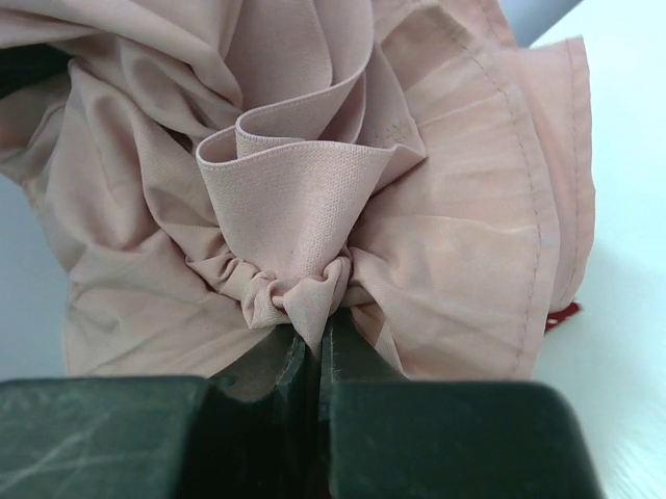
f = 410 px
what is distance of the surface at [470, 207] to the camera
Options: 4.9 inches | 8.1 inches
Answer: 4.9 inches
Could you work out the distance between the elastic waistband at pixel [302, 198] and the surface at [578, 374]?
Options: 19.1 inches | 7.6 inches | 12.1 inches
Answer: 7.6 inches
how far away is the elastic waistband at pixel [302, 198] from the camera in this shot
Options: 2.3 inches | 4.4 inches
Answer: 4.4 inches
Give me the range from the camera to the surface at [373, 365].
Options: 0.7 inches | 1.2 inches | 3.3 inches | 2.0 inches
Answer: 3.3 inches
